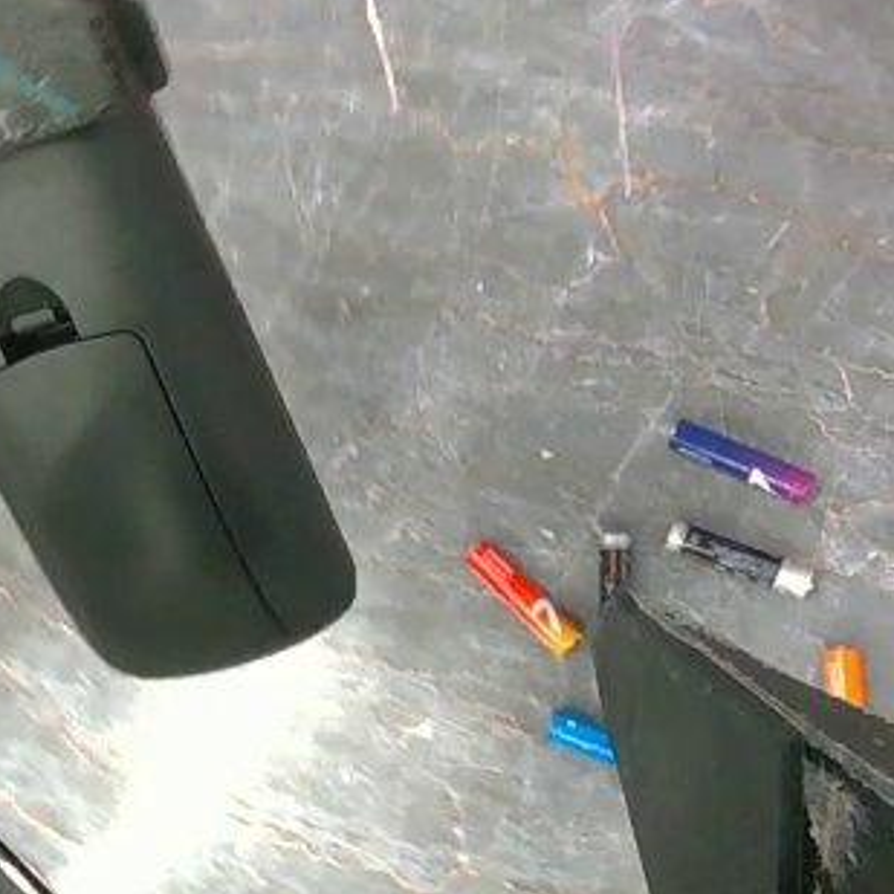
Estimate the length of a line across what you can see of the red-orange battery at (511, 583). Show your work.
Physical size ~ 4.3 cm
Endpoints: (475, 547), (575, 647)
Size in pixels = sqrt((575 - 475)**2 + (647 - 547)**2) = 141 px
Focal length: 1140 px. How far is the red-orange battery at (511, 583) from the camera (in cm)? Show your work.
Depth = focal length * physical size / size in pixels = 1140 * 4.3 / 141 = 34.8 cm
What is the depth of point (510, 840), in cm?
34.6
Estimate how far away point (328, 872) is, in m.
0.359
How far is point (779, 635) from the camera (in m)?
0.336
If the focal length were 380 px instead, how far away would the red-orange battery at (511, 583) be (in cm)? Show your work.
Depth = focal length * physical size / size in pixels = 380 * 4.3 / 141 = 11.6 cm
